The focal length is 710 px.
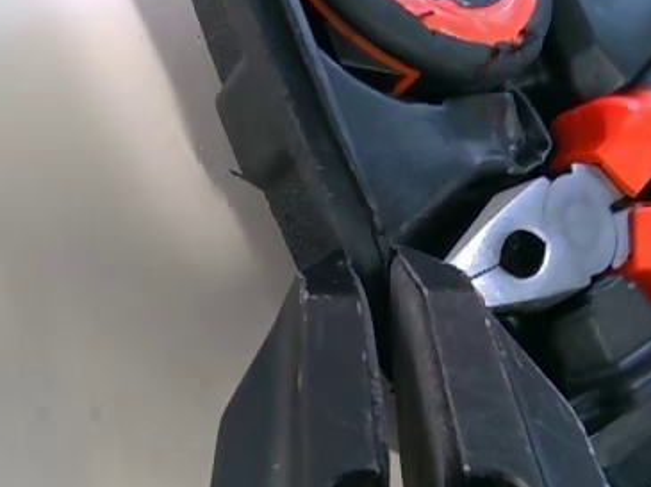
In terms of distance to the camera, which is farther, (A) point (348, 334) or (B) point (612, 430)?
(B) point (612, 430)

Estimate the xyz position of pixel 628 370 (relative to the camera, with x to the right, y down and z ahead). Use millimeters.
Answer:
(48, 20, 113)

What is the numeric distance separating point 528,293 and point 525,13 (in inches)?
1.85

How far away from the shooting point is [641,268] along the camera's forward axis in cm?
11.7

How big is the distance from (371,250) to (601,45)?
6.1cm

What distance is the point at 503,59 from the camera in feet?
0.374

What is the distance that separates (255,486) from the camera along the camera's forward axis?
6.1 centimetres

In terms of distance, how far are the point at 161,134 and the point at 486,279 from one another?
0.062 meters

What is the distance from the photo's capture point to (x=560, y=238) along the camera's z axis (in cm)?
11.1

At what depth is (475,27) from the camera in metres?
0.111

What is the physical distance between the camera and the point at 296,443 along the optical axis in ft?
0.205

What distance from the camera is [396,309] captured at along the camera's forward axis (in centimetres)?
8.8

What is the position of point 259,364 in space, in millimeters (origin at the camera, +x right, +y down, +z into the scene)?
(-7, 13, 74)

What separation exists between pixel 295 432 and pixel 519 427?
0.021 meters

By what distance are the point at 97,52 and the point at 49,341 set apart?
0.052m

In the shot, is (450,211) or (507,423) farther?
(450,211)

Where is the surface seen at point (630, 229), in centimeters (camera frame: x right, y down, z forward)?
(5.1, -0.2, 11.8)

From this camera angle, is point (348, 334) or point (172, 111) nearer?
point (348, 334)

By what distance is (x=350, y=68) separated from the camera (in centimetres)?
10.8

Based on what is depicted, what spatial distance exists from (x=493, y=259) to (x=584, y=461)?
4.6cm

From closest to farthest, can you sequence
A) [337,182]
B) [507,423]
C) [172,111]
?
[507,423], [337,182], [172,111]

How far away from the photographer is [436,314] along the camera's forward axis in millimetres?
77

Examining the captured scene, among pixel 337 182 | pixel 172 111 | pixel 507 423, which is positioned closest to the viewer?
pixel 507 423
